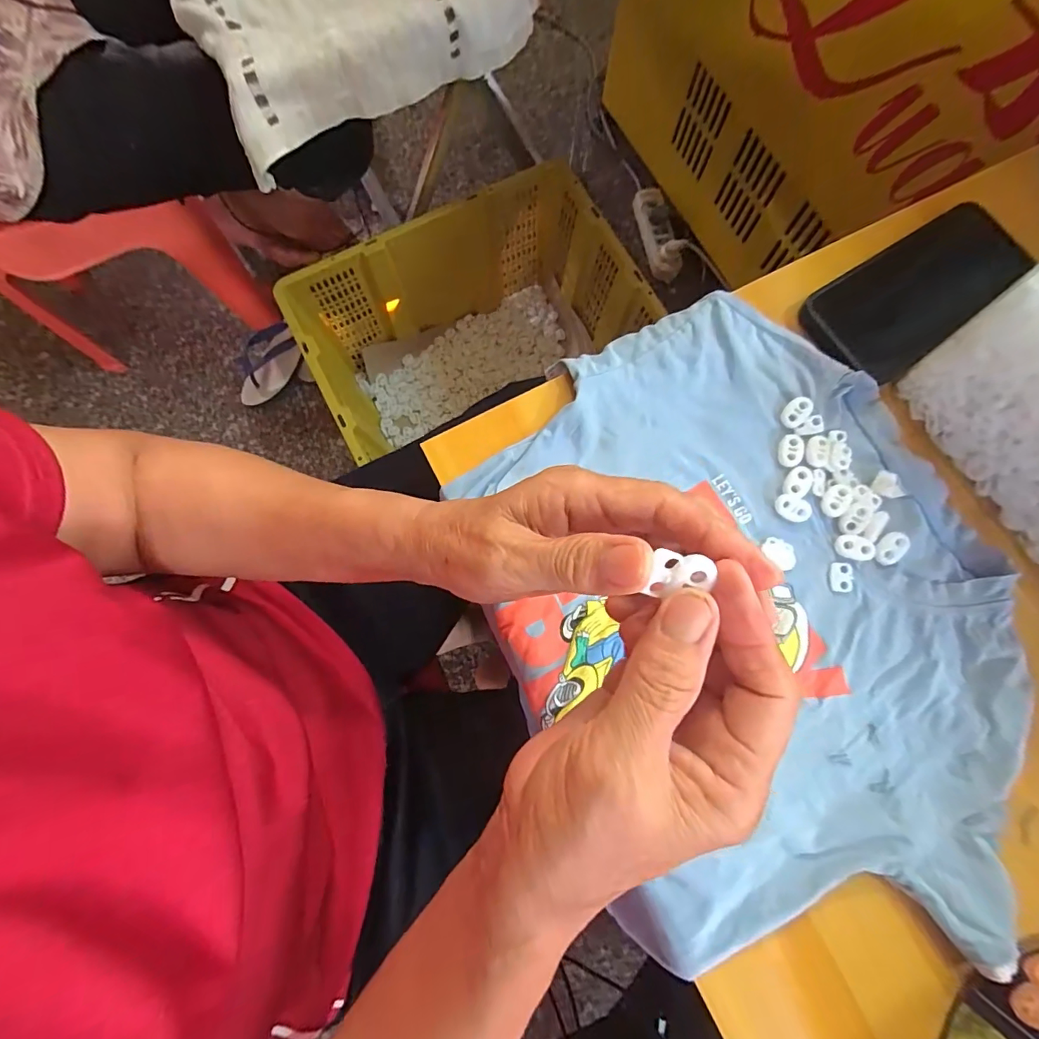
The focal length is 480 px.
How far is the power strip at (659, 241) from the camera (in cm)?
96.1
